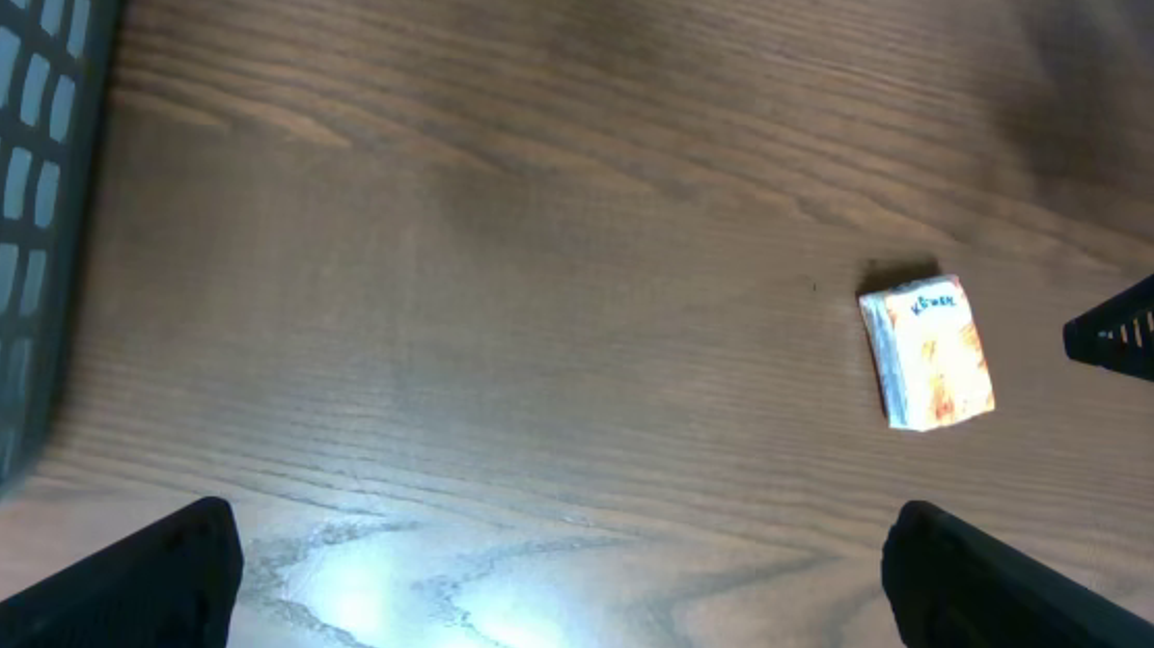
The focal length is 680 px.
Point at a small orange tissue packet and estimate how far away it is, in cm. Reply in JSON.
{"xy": [937, 385], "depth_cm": 34.7}
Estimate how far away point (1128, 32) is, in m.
0.412
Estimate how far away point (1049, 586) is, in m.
0.068
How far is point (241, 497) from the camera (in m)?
0.324
